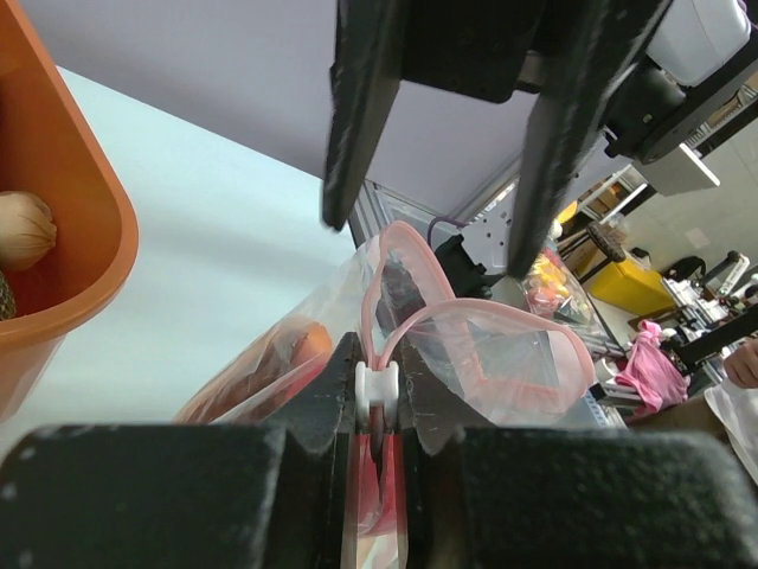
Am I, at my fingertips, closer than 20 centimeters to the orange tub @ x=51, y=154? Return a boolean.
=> False
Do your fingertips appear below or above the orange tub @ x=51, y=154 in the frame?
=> Below
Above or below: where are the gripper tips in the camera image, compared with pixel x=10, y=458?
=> Above
